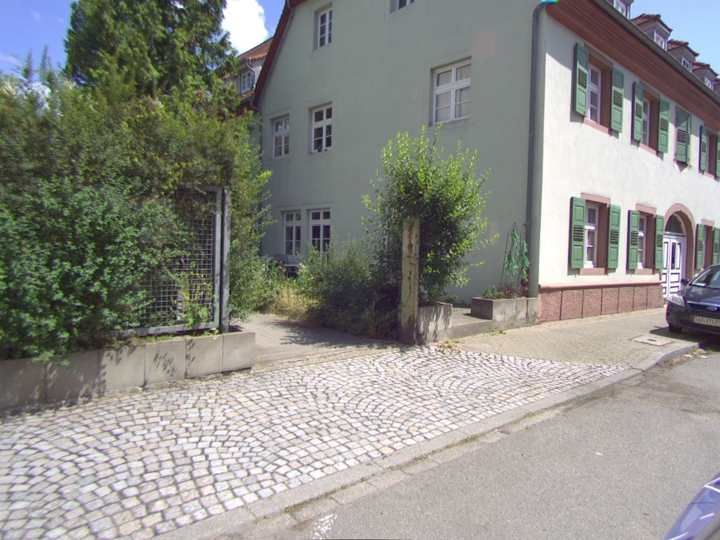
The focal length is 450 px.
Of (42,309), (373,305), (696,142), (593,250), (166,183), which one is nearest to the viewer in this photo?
(42,309)

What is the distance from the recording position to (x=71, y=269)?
3.89 meters

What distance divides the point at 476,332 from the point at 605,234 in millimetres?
5788

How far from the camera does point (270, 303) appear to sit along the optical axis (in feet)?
31.9

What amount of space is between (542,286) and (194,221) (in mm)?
7302

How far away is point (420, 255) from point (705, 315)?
5.70 metres

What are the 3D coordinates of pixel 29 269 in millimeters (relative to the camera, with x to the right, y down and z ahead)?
(-2678, -5, 3616)

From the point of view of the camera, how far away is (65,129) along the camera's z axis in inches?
150

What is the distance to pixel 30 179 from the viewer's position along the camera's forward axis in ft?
12.1

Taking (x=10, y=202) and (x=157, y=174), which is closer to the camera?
(x=10, y=202)

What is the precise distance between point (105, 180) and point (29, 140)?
0.69 metres

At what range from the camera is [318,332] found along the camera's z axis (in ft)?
25.1

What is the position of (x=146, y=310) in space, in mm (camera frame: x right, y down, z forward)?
(-2447, 447, 5123)

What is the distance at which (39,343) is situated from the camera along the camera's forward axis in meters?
3.95

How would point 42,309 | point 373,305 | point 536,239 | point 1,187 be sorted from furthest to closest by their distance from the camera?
point 536,239
point 373,305
point 42,309
point 1,187

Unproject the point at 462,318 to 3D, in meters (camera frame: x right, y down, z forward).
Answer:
(1.86, 0.85, 8.09)

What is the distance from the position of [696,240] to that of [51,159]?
739 inches

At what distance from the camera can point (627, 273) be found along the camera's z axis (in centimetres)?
1207

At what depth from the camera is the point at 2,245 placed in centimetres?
359

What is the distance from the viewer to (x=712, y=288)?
869 centimetres

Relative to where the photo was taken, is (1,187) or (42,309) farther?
(42,309)

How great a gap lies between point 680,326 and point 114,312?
399 inches

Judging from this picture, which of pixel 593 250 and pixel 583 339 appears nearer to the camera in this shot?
pixel 583 339
